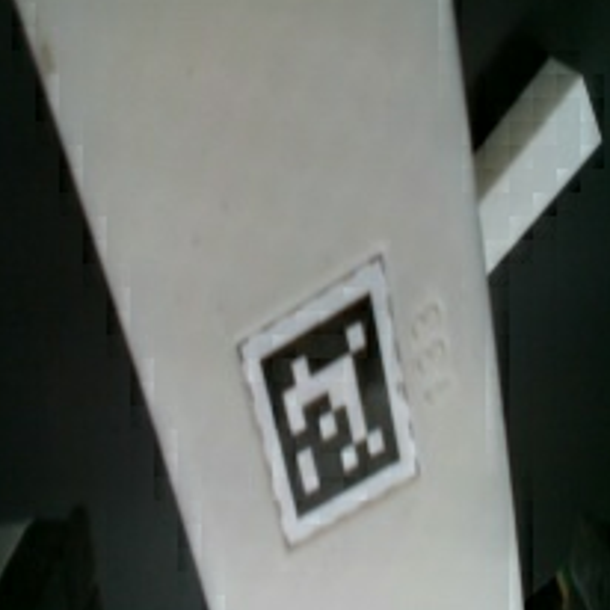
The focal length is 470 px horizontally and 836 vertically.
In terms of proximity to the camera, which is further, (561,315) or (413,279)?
(561,315)

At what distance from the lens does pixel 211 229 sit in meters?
0.074

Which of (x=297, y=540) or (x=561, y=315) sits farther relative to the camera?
(x=561, y=315)

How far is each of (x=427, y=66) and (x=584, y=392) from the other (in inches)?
10.31

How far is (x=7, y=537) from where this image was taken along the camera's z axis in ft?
0.223

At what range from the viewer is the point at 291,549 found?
0.089 m

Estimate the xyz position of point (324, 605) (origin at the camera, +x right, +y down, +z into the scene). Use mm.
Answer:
(4, 33, 92)

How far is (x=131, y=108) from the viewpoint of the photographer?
0.228 feet

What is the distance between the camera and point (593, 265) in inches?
10.27

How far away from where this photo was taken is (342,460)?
85mm

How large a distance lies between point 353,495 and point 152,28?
0.056 meters

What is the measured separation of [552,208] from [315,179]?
0.222 m

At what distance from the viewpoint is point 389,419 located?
0.083m

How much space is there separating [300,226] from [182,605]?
0.865ft

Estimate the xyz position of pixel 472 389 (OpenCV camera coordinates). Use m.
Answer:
(0.029, 0.008, 0.082)

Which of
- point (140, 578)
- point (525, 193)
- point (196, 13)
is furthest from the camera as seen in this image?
point (140, 578)

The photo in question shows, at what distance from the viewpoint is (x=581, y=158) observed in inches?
8.46

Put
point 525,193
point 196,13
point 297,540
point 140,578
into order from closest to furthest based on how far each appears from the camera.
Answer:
1. point 196,13
2. point 297,540
3. point 525,193
4. point 140,578

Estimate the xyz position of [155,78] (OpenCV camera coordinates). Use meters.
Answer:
(-0.022, -0.019, 0.069)

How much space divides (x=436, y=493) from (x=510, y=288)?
0.653 feet

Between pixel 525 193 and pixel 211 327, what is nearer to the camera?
pixel 211 327

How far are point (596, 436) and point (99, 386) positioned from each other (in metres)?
0.294

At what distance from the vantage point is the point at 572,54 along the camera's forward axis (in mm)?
234
